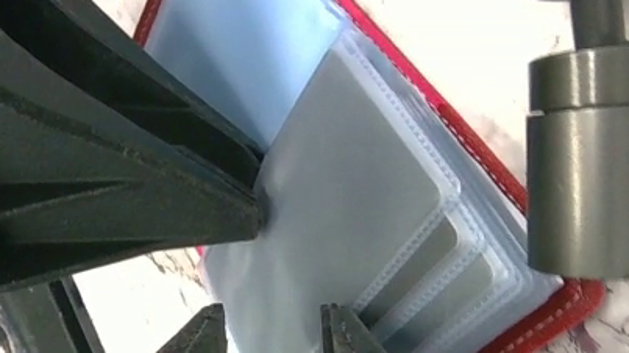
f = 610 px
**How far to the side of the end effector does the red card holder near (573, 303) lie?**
2.6 inches to the right.

